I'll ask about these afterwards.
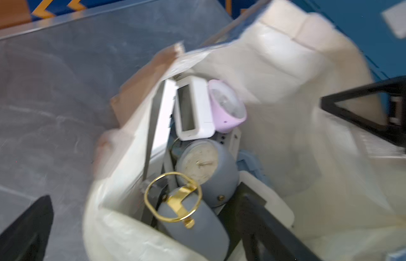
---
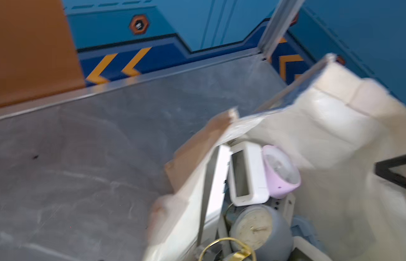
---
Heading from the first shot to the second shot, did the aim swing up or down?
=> Up
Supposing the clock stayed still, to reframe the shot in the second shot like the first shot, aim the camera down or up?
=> Down
